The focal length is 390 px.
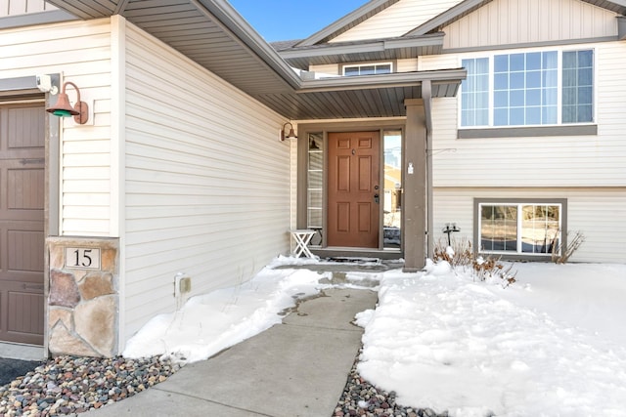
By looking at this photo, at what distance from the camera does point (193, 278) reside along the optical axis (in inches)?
151

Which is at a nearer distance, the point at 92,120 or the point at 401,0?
the point at 92,120

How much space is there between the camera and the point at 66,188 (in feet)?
9.64

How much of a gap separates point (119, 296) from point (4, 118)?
1923 millimetres

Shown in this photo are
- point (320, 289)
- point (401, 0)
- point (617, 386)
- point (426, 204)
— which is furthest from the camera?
point (401, 0)

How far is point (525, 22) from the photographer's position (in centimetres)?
638

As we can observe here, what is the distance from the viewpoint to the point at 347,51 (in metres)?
6.84

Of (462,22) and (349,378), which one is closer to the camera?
(349,378)

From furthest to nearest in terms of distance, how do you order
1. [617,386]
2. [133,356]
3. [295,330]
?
1. [295,330]
2. [133,356]
3. [617,386]

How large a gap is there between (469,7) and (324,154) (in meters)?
3.44

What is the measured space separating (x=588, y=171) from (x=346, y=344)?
547cm

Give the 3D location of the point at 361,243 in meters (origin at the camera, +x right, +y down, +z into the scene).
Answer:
(0.81, 0.59, 6.45)

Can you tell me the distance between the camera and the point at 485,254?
6695 millimetres

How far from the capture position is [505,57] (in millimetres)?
6484

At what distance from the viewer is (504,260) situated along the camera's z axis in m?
6.61

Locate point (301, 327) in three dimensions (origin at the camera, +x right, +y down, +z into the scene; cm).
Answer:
(-10, 105, 340)

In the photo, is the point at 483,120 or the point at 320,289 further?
the point at 483,120

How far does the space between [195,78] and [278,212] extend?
2.74 meters

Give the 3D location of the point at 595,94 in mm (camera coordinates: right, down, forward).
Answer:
(4508, -1828, 6156)

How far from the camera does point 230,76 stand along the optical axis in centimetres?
425

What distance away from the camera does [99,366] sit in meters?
2.69

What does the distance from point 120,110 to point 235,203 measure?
2049 millimetres

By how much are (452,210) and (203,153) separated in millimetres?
4653
